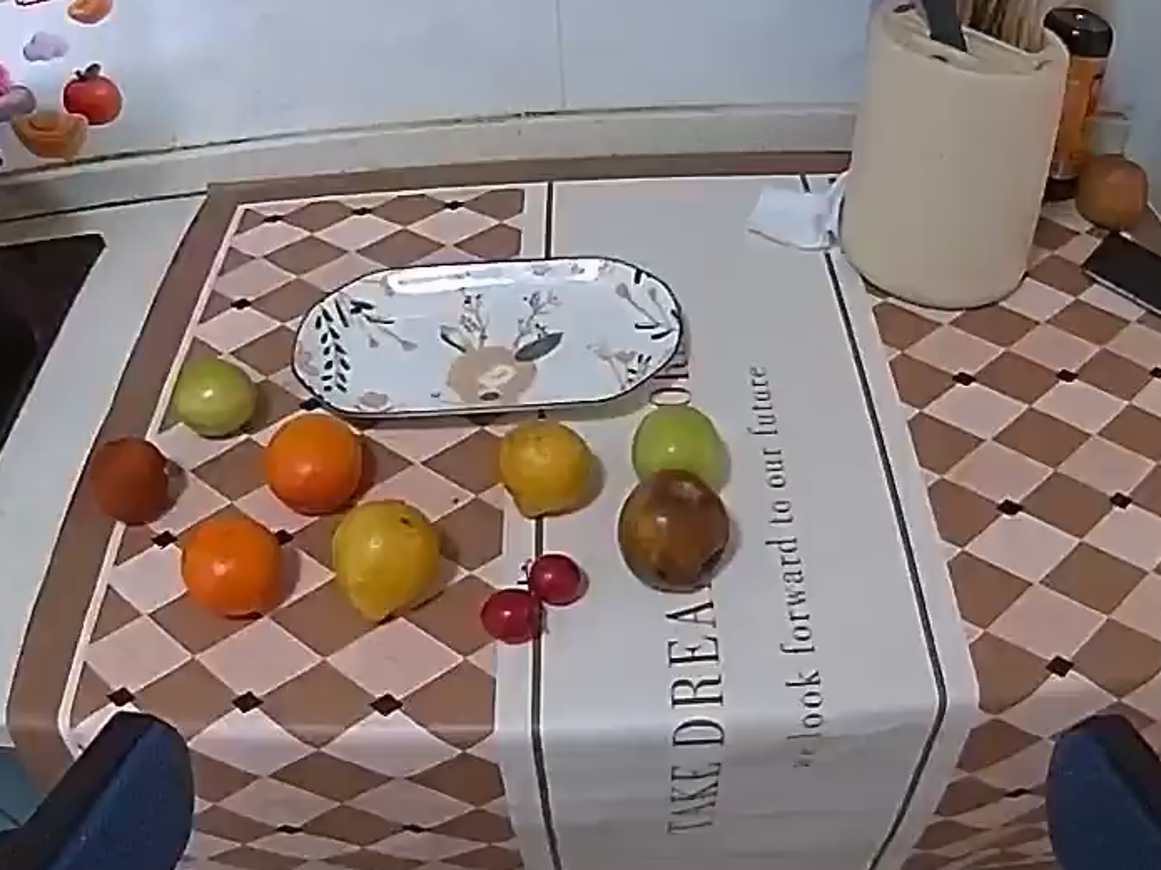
For a product photo, which of the brown fruit at (675, 525) or the oval plate at (508, 336) would fit in the smaller light tent?

the brown fruit

If the brown fruit at (675, 525) and the phone were packed into a tray keeping their left-to-right order from the photo, which end would the phone go in, left or right?

right

A guess about which side of the phone the brown fruit at (675, 525) is on turned out correct. Which side was guessed, right or left?

left

Ranked by vertical place in the image, with rank 1 nearest the top edge, which of the brown fruit at (675, 525) or the phone has the higher-numbered rank?

the brown fruit

